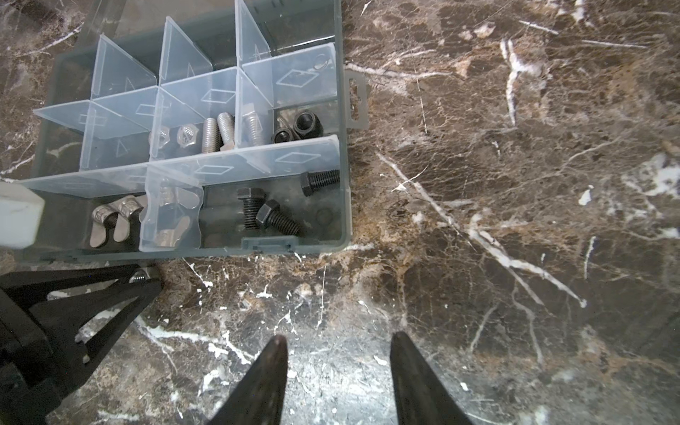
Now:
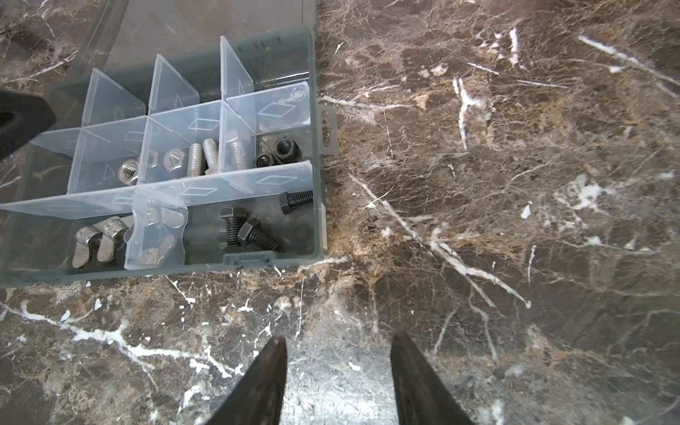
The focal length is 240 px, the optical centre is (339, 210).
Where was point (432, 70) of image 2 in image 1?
[476, 31]
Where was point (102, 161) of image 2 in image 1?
[114, 137]
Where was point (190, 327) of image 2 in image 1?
[207, 311]
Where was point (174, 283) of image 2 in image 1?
[191, 265]
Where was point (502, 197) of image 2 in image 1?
[556, 180]
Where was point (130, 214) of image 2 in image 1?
[144, 193]
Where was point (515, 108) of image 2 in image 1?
[577, 74]
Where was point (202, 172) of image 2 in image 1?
[217, 149]
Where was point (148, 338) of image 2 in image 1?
[166, 320]
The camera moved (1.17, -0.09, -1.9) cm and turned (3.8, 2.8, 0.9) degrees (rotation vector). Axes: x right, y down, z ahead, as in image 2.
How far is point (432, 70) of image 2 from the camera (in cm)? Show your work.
In image 1: (476, 31)
Lens distortion: small, but non-square pixels can throw off triangulation
Depth ~ 23.7 cm
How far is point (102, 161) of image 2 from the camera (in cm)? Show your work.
In image 1: (114, 137)
Lens distortion: small
Corrected for the turn = (114, 137) rotated by (-3.8, -2.8, -0.9) degrees = (94, 155)
Shift in x = 94 - 102 = -8 px, too small to triangulate
Depth ~ 23.4 cm
